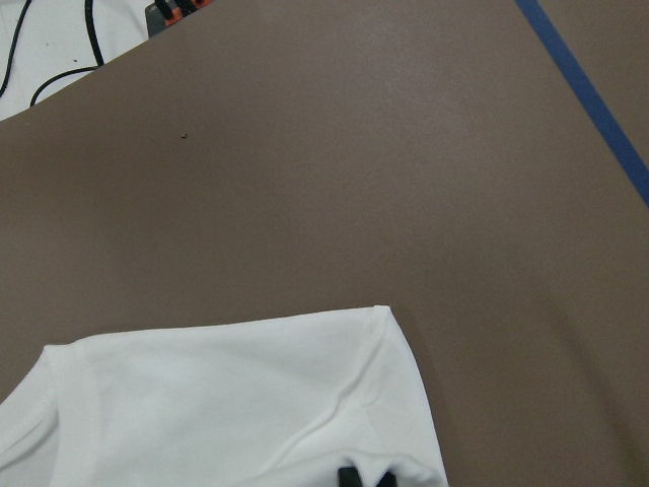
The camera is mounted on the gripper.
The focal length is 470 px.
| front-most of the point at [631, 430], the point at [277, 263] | point at [631, 430] |
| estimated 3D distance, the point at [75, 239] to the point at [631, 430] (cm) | 32.9 |
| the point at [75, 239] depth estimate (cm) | 30.5 |
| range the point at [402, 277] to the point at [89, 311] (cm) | 19.4 |
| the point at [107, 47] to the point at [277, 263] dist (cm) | 31.8 |
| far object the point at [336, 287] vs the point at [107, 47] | point at [107, 47] |
